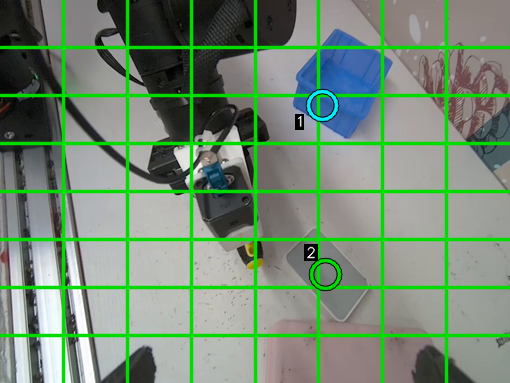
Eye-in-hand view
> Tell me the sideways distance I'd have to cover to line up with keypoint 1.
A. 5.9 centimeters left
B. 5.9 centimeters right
B
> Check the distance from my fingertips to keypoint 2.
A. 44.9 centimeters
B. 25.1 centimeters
B
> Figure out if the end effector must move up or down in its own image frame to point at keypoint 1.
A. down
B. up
B
